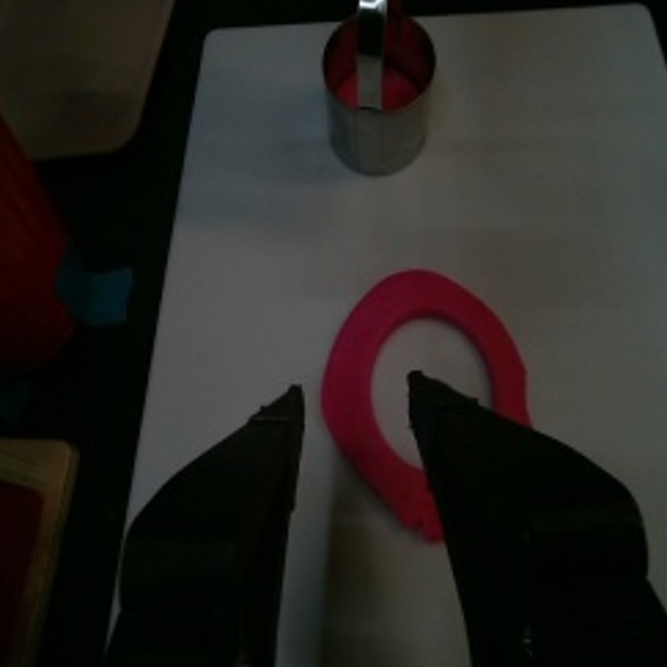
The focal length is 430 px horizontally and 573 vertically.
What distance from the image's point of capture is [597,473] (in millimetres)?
77

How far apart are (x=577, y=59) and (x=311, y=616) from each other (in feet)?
0.896

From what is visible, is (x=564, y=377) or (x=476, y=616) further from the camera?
(x=564, y=377)

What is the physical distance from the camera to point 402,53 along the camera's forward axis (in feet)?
0.759

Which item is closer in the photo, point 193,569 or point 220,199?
point 193,569

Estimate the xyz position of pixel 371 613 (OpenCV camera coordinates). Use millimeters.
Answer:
(15, 83, 169)

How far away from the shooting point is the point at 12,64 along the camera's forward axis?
11.27 inches

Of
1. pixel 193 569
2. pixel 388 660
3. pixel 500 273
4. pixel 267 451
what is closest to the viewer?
pixel 193 569

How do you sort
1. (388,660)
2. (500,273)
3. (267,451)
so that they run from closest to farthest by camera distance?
(267,451) < (388,660) < (500,273)

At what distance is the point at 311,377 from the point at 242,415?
3.4 cm

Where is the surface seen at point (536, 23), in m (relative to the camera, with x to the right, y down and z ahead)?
(0.127, -0.146, 0.264)

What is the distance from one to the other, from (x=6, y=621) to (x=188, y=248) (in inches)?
5.59

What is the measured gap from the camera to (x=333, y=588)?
0.567 feet

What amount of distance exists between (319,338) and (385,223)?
6.0cm

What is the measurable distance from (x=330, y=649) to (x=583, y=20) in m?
0.301

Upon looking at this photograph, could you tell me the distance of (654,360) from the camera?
0.193 m

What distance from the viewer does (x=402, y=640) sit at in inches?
6.50

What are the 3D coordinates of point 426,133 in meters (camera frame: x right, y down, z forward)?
(0.052, -0.084, 0.238)

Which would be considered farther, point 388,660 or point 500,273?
point 500,273

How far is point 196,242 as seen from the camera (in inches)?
9.07

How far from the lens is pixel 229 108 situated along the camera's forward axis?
259 mm

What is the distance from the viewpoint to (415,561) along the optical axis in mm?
174

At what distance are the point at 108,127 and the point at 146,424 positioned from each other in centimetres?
14.7
